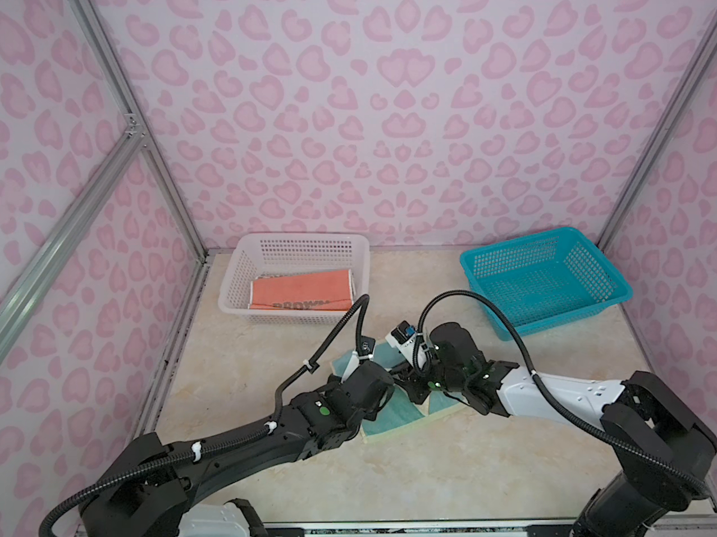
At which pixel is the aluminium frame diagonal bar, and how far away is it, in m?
(131, 138), 0.908 m
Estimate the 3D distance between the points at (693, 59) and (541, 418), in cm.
82.2
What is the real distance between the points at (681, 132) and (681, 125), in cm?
1.6
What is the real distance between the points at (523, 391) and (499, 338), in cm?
45.2
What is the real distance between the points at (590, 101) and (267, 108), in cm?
72.4
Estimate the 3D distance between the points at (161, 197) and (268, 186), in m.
0.270
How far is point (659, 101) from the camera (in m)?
0.937
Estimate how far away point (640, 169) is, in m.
1.042
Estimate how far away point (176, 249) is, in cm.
114.9
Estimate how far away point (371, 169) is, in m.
1.067
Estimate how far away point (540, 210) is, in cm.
116.8
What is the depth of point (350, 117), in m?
0.968
